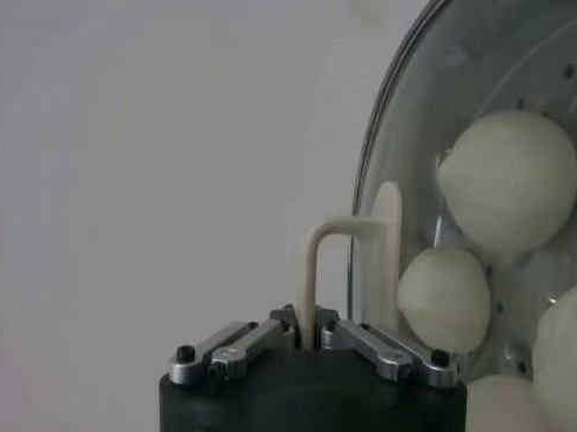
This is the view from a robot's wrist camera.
Query: Along the viewing direction, how far away is the spot at x=205, y=105? Answer in centimeters. No need to be exact. Format: JSON
Result: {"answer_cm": 51}
Query: Along the viewing direction, how far away is the spot at x=140, y=275? Answer in centimeters. No need to be exact. Format: JSON
Result: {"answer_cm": 50}
Query: Along the viewing direction, how far away is the spot at x=170, y=176? Answer in centimeters. No need to be exact. Format: JSON
Result: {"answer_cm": 50}
Query: Along the viewing direction, how far away is the spot at x=229, y=375? Answer in centimeters. No need to be exact. Format: JSON
Result: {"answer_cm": 15}
